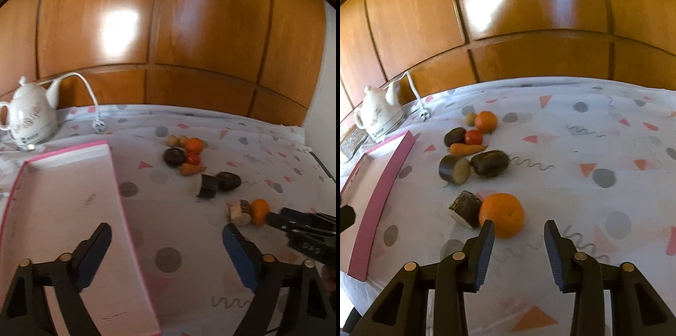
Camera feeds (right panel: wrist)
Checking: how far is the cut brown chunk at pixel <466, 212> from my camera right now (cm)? Around 14.5 centimetres.
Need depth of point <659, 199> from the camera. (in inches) Around 5.2 inches.
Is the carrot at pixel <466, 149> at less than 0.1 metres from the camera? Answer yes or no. No.
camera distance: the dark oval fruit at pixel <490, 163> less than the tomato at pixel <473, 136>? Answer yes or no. Yes.
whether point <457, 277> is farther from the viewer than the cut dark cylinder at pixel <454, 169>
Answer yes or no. No.
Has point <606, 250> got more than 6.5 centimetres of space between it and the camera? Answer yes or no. Yes.
